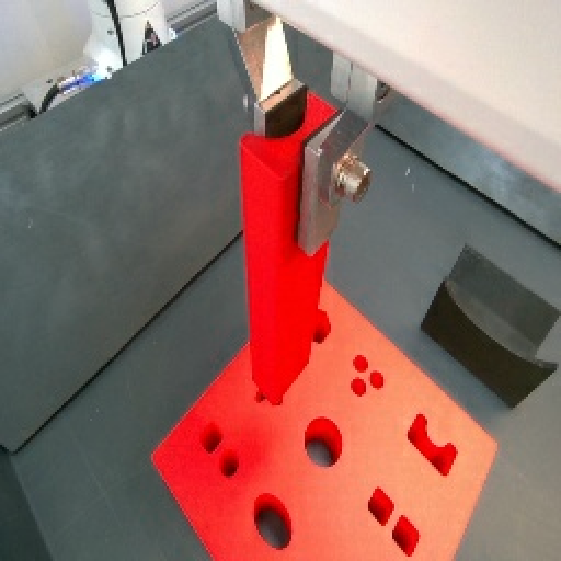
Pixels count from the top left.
**Question:** What's the z-distance of pixel (316, 18) from the camera?
**Answer:** 3.0 inches

**Question:** How much more remote from the camera is pixel (25, 101) than the red board at (331, 472)?
**Answer:** 11.5 inches

**Question:** the depth at pixel (356, 143)?
**Answer:** 4.3 inches

**Question:** Which of these is closer to the viewer: pixel (441, 522) or pixel (323, 327)?
**Answer:** pixel (441, 522)

**Question:** Next, the distance between the red board at (331, 472) and pixel (316, 18).
**Answer:** 11.4 inches

